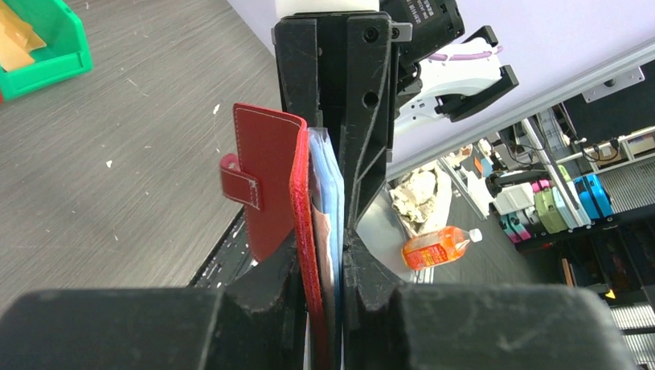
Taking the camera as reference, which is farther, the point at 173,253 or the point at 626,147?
the point at 626,147

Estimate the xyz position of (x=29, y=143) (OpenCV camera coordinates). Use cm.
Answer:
(-36.2, -5.1, 41.8)

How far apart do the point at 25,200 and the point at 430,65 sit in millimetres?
483

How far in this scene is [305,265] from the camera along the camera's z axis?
9.4 cm

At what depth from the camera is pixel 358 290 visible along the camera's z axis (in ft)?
0.251

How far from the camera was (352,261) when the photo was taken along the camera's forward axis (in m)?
0.099

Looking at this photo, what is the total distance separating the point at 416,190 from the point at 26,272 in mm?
876

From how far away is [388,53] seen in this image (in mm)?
174

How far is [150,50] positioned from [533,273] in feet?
20.167

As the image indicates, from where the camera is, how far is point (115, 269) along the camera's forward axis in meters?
0.435

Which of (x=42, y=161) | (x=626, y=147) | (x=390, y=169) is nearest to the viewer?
(x=42, y=161)

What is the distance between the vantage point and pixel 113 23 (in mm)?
568

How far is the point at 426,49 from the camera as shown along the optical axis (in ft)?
0.863

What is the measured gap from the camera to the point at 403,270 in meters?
0.935

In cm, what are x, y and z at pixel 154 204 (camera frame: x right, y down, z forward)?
(-25.2, 2.8, 50.4)

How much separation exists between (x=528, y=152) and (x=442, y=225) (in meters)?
0.331

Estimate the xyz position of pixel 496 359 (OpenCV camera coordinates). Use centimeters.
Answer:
(1.5, 1.5, 3.0)

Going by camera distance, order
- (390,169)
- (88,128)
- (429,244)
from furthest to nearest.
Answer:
1. (390,169)
2. (429,244)
3. (88,128)

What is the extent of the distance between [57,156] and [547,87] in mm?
911

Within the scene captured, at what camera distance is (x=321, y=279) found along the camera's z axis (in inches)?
3.79

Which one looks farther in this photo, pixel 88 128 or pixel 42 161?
pixel 88 128

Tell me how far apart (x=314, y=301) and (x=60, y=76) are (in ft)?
1.683
